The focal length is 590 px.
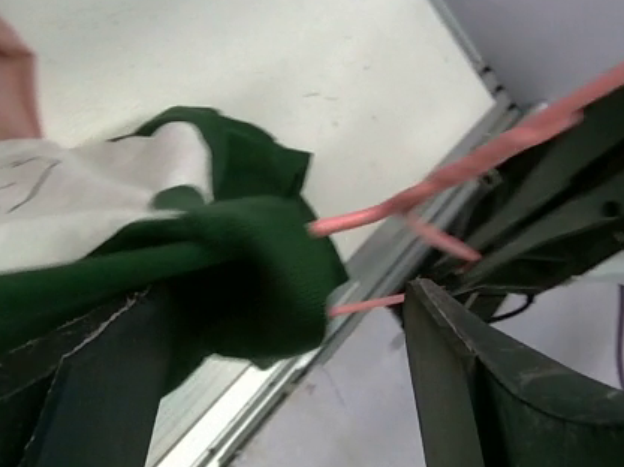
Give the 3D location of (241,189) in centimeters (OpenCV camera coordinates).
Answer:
(-5.8, -3.7, 49.0)

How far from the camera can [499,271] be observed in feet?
0.901

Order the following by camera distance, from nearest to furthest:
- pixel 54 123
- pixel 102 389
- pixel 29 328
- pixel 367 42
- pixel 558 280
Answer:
pixel 102 389
pixel 29 328
pixel 558 280
pixel 54 123
pixel 367 42

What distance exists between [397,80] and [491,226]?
404 mm

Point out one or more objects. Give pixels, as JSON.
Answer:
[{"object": "wire", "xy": [470, 165]}]

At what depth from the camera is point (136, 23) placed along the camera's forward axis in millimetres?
484

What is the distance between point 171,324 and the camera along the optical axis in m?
0.147

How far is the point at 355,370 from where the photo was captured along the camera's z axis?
53.3cm

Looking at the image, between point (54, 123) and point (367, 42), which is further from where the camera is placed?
point (367, 42)

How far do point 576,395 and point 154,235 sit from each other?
9.9 cm

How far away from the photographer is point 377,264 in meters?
0.574

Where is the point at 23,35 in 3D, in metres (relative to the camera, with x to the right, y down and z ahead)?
(-0.216, -0.148, 0.432)

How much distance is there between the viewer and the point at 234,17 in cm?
53.7

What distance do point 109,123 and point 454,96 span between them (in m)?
0.402

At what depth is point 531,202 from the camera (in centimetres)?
26.5

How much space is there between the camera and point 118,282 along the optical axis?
127mm

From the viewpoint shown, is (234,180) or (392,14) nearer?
(234,180)

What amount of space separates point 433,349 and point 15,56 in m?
0.412
